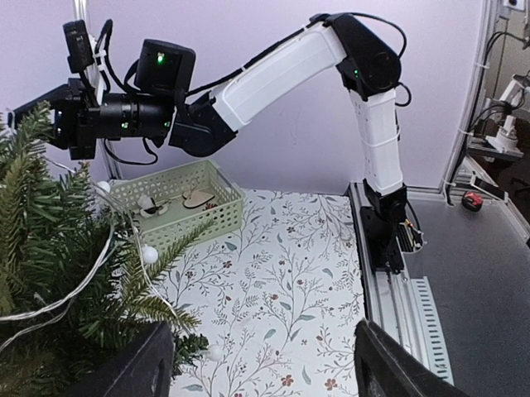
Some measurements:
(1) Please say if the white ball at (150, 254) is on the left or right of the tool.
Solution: I'd say left.
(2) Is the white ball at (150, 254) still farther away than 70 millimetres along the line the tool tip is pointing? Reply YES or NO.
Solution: YES
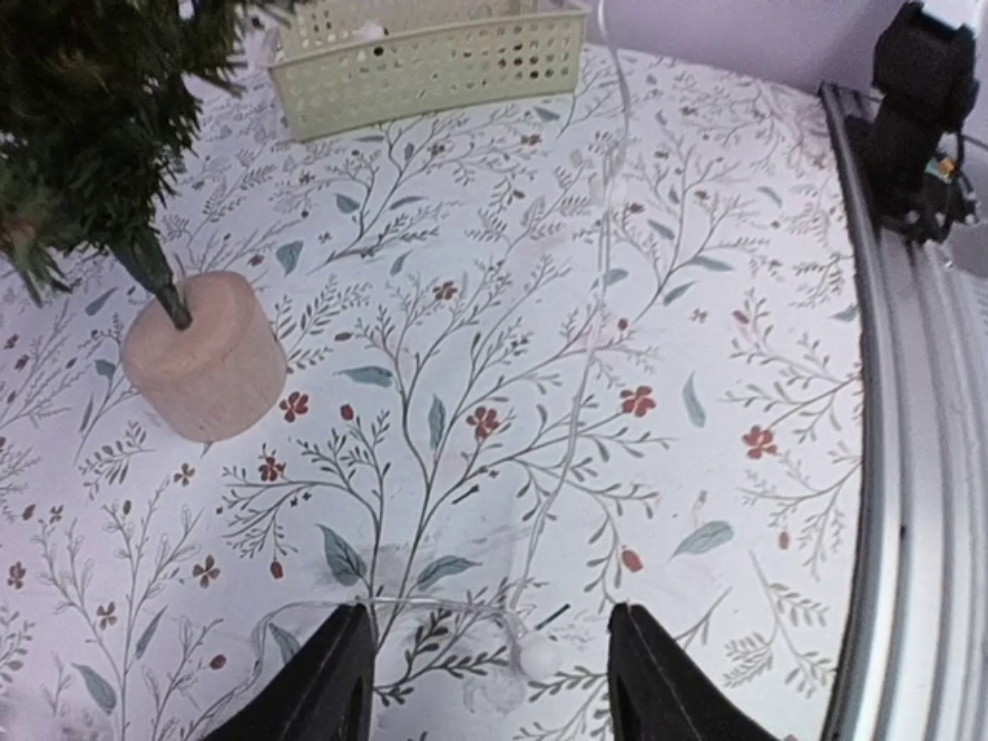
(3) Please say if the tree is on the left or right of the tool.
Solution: I'd say left.
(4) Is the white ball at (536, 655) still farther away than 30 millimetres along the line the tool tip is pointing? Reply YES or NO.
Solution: YES
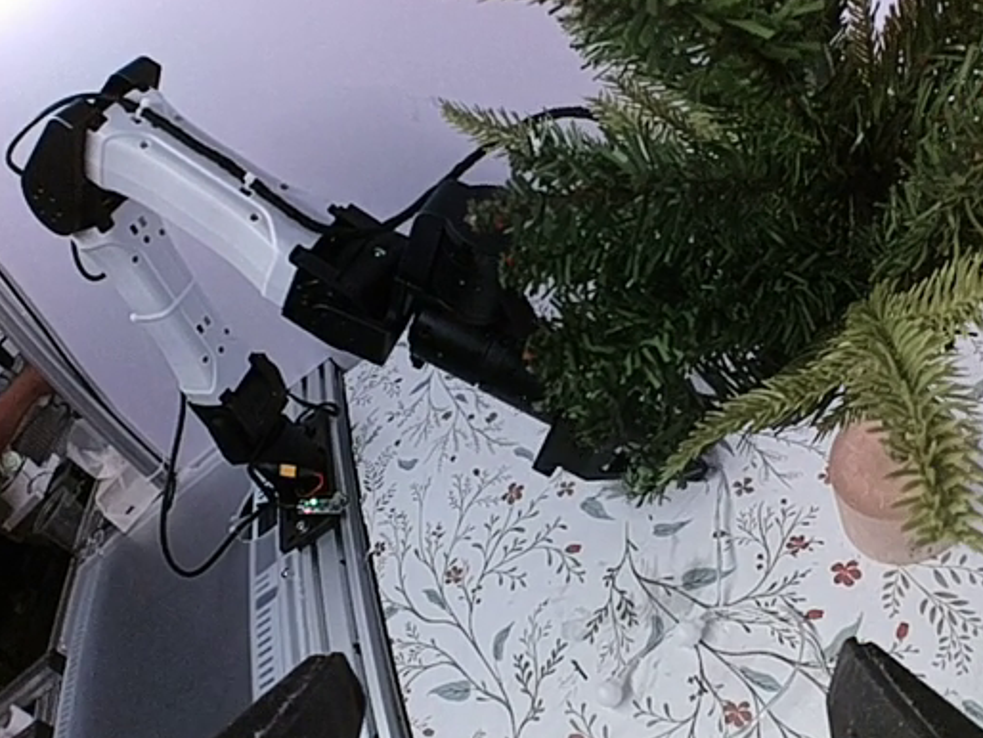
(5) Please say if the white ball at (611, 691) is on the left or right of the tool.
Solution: I'd say right.
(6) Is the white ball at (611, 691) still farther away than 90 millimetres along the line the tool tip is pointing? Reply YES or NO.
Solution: YES
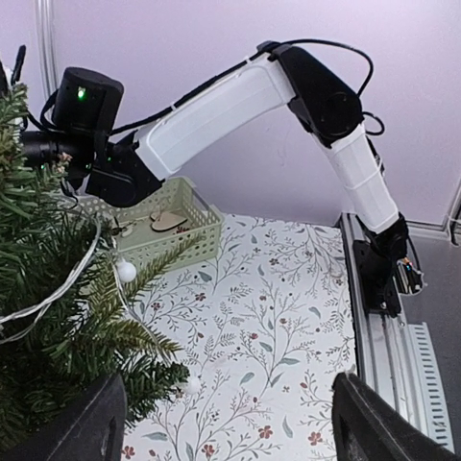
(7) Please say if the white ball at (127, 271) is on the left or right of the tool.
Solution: I'd say left.
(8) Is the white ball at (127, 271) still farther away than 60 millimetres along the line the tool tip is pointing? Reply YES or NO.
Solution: YES
